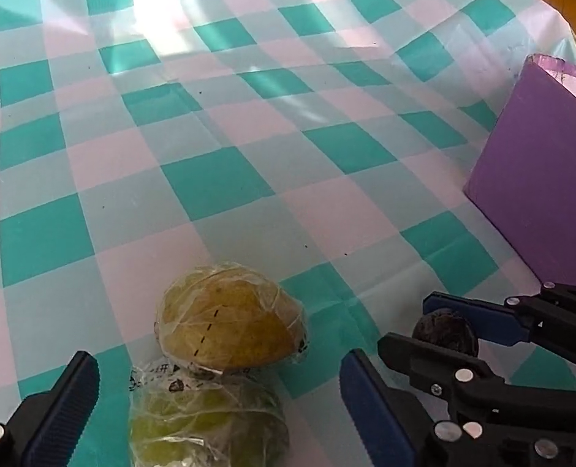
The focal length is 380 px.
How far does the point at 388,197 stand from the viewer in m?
0.254

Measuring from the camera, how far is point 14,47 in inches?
11.47

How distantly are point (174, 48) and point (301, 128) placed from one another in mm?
192

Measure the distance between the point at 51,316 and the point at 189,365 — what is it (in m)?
0.088

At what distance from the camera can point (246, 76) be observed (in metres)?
0.344

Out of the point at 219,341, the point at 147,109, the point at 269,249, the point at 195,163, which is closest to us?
the point at 219,341

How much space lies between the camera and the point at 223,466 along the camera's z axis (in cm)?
10.3

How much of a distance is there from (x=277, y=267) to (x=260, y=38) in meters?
0.319

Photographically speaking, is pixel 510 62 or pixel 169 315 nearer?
pixel 169 315

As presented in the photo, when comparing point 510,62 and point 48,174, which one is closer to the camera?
point 48,174

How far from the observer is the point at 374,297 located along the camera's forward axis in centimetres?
19.6

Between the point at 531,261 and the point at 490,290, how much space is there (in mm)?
53

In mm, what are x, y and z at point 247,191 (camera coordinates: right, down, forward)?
(-25, -26, 234)

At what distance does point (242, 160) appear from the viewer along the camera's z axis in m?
0.255

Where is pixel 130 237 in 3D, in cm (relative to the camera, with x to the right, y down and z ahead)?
(-8.7, 0.2, 19.5)

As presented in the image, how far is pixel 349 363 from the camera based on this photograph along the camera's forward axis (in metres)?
0.110

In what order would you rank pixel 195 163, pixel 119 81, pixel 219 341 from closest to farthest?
pixel 219 341 → pixel 195 163 → pixel 119 81

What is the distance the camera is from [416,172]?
282mm

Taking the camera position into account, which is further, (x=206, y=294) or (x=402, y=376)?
(x=402, y=376)

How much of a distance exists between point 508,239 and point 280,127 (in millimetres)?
195

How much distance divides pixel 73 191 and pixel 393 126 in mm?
267

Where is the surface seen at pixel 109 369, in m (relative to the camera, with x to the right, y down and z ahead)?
(-0.077, 0.060, 0.145)

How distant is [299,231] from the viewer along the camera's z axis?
0.218 metres
